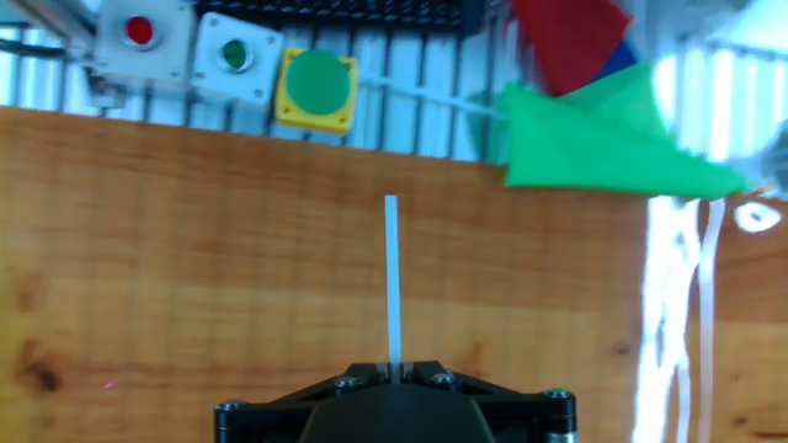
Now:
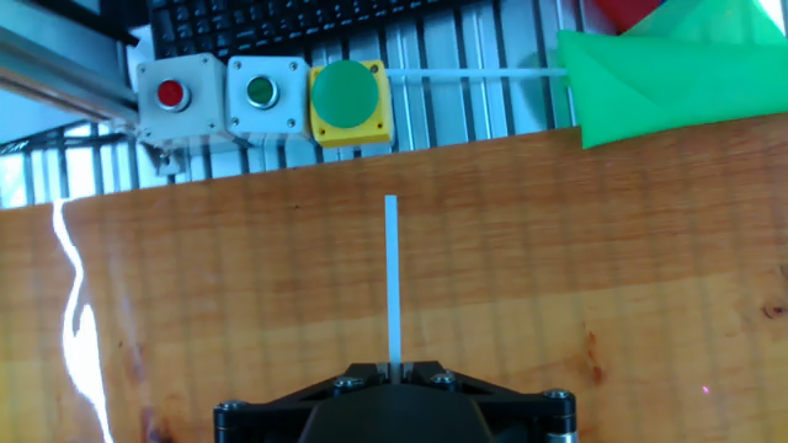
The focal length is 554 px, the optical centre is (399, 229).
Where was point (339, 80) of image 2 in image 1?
[314, 67]
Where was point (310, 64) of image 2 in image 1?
[284, 42]
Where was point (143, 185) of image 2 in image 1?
[68, 109]
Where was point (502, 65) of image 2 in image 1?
[454, 95]
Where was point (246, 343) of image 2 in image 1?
[153, 296]
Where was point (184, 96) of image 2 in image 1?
[153, 37]
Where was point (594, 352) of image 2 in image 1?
[478, 358]
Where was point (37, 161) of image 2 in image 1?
out of view
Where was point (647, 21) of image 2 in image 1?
[580, 91]
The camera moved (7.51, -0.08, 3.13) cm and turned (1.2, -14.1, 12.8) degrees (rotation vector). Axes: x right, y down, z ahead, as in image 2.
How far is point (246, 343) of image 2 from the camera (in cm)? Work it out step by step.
In image 1: (153, 296)
Lens distortion: small
Corrected for the turn = (153, 296) rotated by (-1.2, 14.1, -12.8) degrees = (322, 338)
Disparity in x = 322 - 246 = 76 px
Pixels from centre = 322 - 399 = -77 px
Depth = (focal length × move right - pixels from centre × move ahead) / disparity = (554 × 7.51 - (-77) × 3.13) / 76 = (4160.54 - (-241.01)) / 76 = 4401.55 / 76 = 57.9 cm
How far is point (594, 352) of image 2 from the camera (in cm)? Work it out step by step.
In image 1: (478, 358)
Lens distortion: small
Corrected for the turn = (478, 358) rotated by (-1.2, 14.1, -12.8) degrees = (656, 342)
Disparity in x = 656 - 594 = 62 px
Pixels from centre = 656 - 399 = 257 px
Depth = (focal length × move right - pixels from centre × move ahead) / disparity = (554 × 7.51 - 257 × 3.13) / 62 = (4160.54 - 804.41) / 62 = 3356.13 / 62 = 54.1 cm
